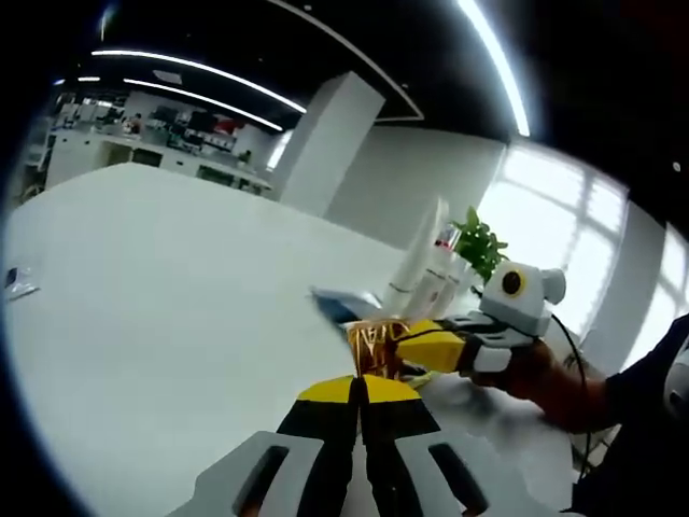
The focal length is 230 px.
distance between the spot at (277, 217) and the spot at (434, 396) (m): 0.630
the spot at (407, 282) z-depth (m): 0.330
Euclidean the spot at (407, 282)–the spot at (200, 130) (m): 5.245
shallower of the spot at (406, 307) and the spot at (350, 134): spot at (406, 307)
